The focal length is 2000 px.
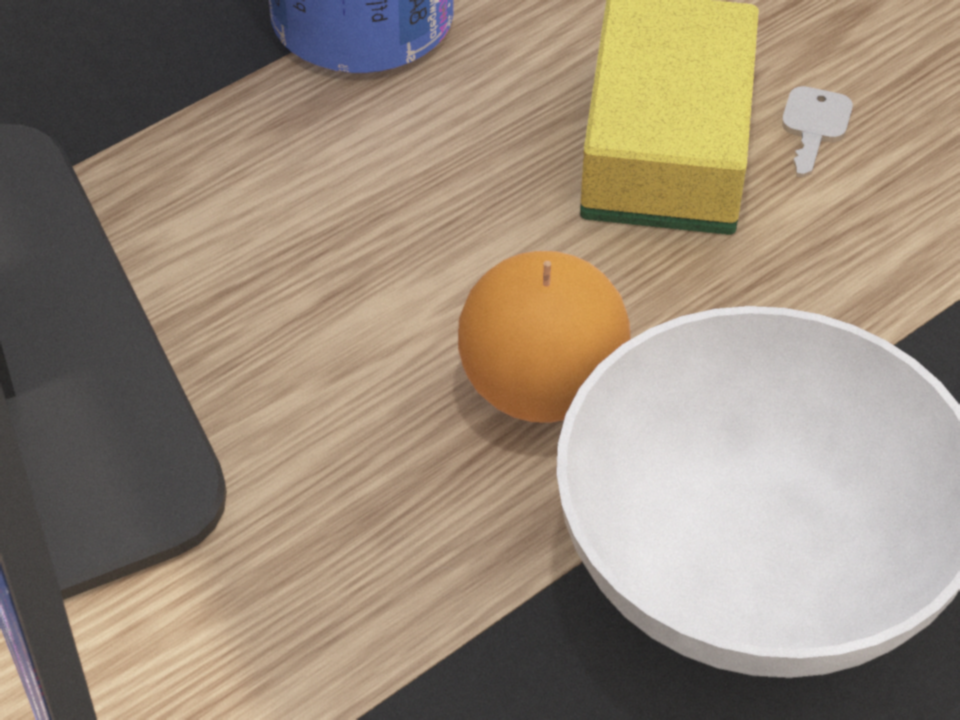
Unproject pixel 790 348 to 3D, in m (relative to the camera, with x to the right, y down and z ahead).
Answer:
(0.107, -0.004, 0.685)

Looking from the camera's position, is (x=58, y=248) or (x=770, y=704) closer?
(x=770, y=704)

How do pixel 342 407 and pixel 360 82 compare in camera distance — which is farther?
pixel 360 82

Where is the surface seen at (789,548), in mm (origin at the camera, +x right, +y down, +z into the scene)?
(104, 63, 670)

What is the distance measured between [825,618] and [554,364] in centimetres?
12.2

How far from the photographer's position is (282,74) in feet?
2.696

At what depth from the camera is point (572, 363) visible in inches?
26.38

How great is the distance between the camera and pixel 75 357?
713 mm

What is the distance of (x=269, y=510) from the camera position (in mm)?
684

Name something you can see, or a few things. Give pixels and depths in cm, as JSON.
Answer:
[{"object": "sponge", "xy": [670, 115], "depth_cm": 75.3}, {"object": "key", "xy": [815, 122], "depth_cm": 80.1}]

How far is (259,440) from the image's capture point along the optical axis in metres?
0.703

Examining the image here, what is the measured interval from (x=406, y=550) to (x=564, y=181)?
18.3 centimetres

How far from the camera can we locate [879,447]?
679 mm

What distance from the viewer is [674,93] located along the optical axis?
0.760 m

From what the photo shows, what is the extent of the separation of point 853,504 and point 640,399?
0.265ft

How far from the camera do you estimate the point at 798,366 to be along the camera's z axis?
27.06 inches

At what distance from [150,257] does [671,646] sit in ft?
0.873
